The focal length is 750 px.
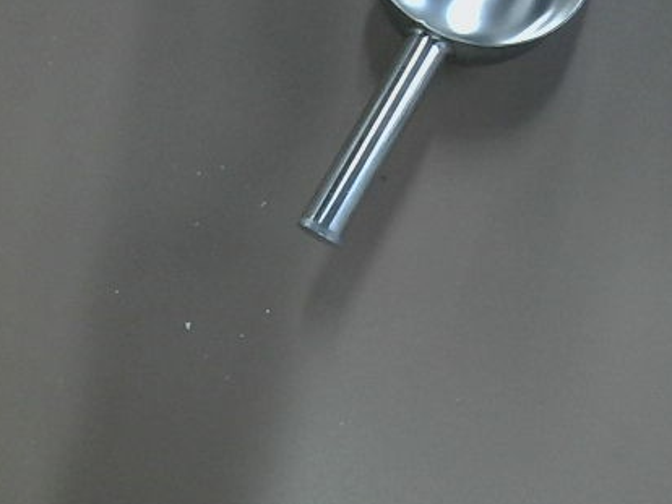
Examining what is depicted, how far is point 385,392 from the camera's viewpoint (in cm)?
34.1

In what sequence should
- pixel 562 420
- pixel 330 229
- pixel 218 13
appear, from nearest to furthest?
pixel 330 229, pixel 562 420, pixel 218 13

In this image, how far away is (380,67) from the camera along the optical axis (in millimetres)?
348

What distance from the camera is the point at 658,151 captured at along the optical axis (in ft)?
1.100

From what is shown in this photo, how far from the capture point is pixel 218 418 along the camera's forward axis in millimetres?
346

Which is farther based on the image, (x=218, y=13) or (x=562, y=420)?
(x=218, y=13)

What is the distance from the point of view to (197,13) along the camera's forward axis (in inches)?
14.03

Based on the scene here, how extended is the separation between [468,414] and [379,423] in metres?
0.041

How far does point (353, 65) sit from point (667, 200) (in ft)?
0.516

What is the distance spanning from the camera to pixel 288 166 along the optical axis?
1.146 feet

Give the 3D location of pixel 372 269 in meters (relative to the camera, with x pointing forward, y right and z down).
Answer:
(0.344, 0.017, 0.008)

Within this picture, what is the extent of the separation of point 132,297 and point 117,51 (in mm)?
116

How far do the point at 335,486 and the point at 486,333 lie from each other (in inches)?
3.85

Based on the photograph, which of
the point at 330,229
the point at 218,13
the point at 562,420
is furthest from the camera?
the point at 218,13

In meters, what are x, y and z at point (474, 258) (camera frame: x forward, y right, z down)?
(0.340, 0.063, 0.003)

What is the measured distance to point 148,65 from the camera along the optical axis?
35.7 centimetres

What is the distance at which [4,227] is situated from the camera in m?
0.359

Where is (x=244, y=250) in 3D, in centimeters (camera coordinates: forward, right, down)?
(34.9, -4.2, -0.1)

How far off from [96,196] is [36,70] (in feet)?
0.219

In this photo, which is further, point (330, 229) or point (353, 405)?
point (353, 405)

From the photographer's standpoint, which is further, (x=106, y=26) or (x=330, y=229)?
(x=106, y=26)

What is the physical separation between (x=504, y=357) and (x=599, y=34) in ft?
0.509

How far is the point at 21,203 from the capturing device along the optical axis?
359 millimetres
